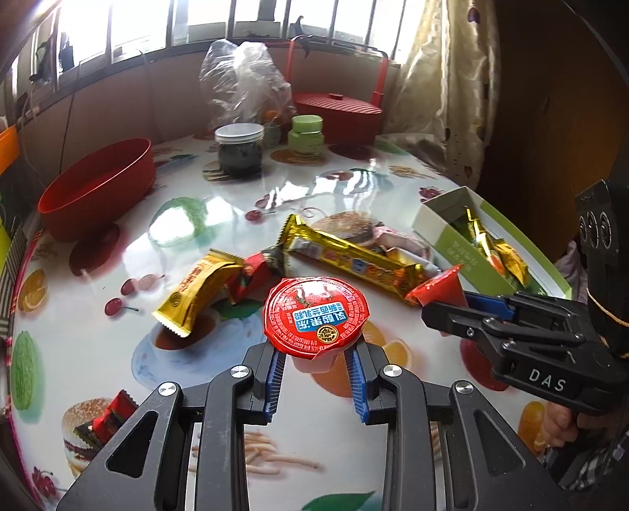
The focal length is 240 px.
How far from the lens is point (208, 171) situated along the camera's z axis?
31.8cm

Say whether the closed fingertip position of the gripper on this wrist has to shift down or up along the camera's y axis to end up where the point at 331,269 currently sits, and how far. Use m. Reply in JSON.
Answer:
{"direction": "up", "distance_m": 0.030}

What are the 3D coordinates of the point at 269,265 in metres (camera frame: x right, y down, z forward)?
(-0.035, 0.001, 0.191)

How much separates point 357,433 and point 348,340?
8.8cm

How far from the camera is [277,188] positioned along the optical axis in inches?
11.77

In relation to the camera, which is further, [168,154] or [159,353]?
[168,154]

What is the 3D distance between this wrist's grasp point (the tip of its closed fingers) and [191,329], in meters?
0.09

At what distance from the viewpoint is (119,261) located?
19.3 centimetres

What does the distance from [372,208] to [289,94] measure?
0.910 feet

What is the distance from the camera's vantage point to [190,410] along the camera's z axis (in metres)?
0.06

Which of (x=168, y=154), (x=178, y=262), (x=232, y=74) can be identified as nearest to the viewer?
(x=178, y=262)

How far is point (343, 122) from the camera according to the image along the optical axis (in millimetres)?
404

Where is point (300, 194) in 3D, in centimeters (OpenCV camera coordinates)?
(-1.6, -8.8, 29.4)

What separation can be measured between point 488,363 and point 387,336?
4.31 inches

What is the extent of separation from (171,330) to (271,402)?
0.13 meters

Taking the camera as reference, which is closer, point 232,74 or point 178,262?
point 178,262

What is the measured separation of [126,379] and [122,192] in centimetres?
22.6

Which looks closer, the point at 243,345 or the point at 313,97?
the point at 243,345

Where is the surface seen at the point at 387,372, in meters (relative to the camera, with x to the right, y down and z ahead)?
(0.027, 0.039, 0.078)

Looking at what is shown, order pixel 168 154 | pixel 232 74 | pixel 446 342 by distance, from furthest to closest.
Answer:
1. pixel 168 154
2. pixel 232 74
3. pixel 446 342

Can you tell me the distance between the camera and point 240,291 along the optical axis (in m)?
0.19

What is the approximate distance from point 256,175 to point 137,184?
0.557 ft

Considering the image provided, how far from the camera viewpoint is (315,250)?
0.21 m

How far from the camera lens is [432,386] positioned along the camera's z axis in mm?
73

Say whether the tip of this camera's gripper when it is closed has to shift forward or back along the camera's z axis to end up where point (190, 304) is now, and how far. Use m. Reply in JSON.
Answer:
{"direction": "forward", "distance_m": 0.027}

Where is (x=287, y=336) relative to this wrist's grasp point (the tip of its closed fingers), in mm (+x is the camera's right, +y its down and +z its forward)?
(-10, -5, -36)

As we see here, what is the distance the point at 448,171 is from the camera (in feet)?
2.08
